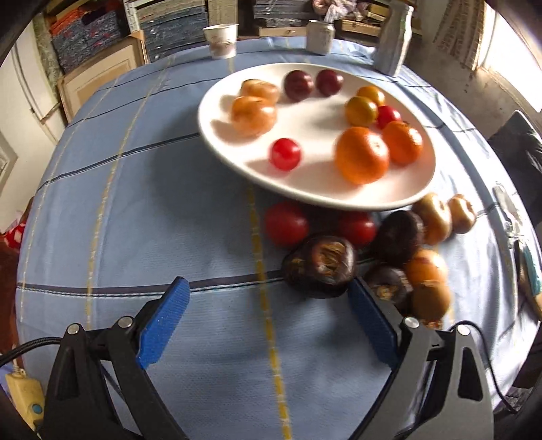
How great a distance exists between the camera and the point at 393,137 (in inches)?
6.30

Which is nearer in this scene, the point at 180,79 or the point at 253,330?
the point at 253,330

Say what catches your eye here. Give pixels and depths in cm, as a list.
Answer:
- white oval plate (236, 163): 13.4 cm

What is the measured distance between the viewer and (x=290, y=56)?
0.350 m

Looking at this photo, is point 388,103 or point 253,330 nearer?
point 253,330

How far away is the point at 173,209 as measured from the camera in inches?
6.47

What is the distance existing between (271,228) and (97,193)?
0.201m

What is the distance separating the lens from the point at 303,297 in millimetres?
133

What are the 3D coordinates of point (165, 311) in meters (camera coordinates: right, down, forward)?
(-0.047, 0.041, 0.081)

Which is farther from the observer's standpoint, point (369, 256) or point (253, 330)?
point (369, 256)

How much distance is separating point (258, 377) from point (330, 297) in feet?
0.232

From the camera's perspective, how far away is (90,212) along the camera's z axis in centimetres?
16.3

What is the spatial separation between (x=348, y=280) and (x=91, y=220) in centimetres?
23.7

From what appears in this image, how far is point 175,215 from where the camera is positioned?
162 mm

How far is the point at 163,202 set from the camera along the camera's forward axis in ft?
0.550

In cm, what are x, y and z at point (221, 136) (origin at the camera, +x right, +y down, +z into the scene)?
(-4.1, -7.7, 17.1)

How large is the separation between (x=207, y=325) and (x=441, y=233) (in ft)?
0.612

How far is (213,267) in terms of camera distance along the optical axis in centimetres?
14.2
